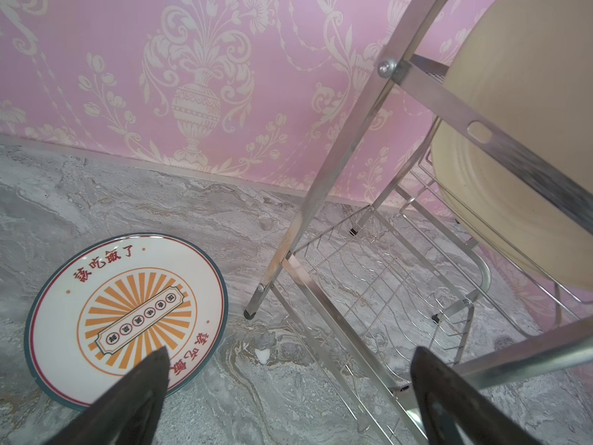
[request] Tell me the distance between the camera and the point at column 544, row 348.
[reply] approximately 132 millimetres
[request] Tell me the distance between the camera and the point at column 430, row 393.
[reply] approximately 86 millimetres
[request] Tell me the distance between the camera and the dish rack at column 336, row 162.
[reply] approximately 186 millimetres
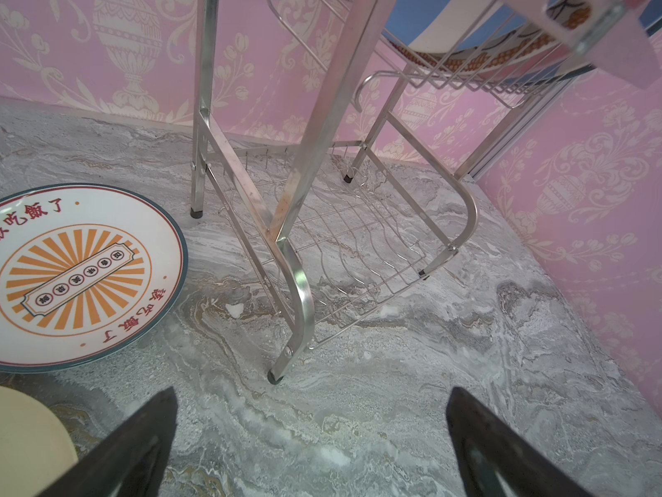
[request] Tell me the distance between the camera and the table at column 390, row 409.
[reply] approximately 341 millimetres
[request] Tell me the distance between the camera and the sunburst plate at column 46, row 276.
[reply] approximately 255 millimetres
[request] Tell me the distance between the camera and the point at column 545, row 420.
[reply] approximately 438 millimetres
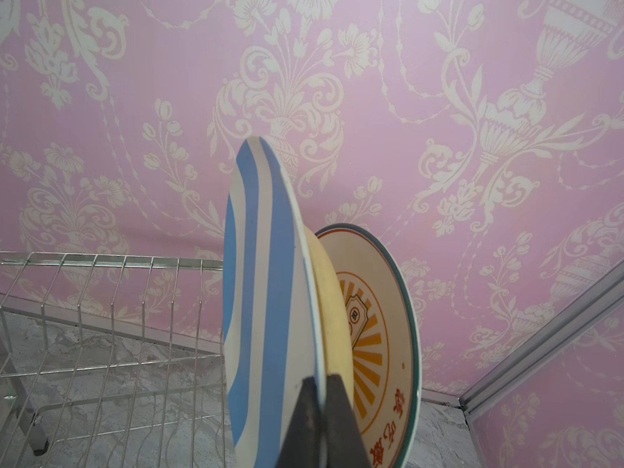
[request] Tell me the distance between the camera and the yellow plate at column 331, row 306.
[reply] approximately 138 millimetres
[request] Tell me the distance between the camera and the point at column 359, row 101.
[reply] approximately 353 millimetres
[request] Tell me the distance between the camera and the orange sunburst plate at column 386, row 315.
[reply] approximately 203 millimetres
